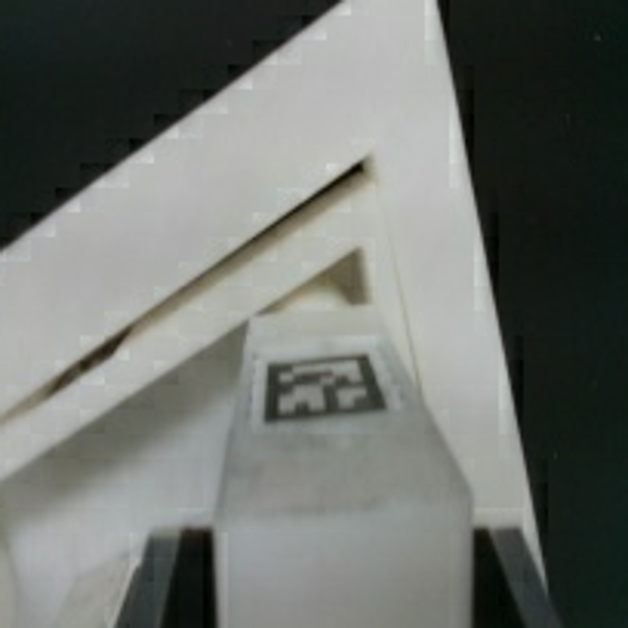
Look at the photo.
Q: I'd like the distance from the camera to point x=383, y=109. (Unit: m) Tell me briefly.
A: 0.107 m.
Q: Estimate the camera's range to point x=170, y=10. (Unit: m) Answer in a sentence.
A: That's 0.131 m.
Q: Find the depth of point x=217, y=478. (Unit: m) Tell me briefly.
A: Somewhere near 0.142 m.
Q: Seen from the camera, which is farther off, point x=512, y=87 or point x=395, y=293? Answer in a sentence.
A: Point x=512, y=87 is further away.
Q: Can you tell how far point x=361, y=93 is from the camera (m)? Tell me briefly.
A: About 0.107 m from the camera.
